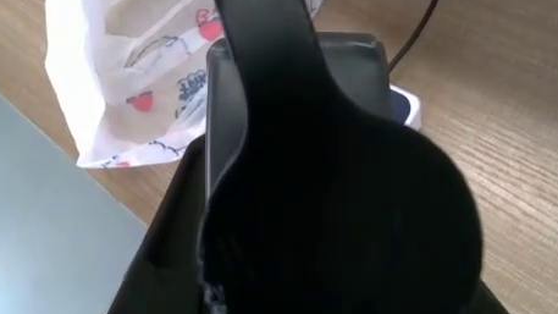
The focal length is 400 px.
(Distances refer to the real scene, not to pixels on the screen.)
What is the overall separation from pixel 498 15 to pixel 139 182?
1.142 feet

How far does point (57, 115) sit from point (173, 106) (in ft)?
0.49

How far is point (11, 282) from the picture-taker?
4.150ft

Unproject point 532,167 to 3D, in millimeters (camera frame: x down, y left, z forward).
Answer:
(8, -184, 307)

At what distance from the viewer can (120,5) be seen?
0.44 meters

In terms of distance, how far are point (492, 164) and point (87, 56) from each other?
0.34m

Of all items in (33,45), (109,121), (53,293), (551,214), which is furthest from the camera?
(53,293)

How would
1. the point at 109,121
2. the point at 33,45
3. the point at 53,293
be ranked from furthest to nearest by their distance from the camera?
the point at 53,293
the point at 33,45
the point at 109,121

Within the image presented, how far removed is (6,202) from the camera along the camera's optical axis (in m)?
1.35

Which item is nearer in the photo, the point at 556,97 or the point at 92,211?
the point at 556,97

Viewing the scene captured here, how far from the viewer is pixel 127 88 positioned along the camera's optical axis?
41.7 cm

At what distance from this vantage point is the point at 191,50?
0.41 metres

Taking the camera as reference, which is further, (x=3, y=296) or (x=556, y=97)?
(x=3, y=296)

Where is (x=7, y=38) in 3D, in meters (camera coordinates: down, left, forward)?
(-0.154, 0.351, 0.491)

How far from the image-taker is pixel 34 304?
48.19 inches

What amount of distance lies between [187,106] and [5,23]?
313 millimetres

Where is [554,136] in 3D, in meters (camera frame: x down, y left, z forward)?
(-0.015, -0.200, 0.309)

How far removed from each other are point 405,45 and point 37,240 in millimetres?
1363

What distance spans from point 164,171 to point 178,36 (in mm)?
147

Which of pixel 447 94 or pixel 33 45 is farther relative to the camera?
pixel 33 45

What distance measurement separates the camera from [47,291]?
122.4 centimetres

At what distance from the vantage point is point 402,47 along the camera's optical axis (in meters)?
0.35

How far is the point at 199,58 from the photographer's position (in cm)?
40.9
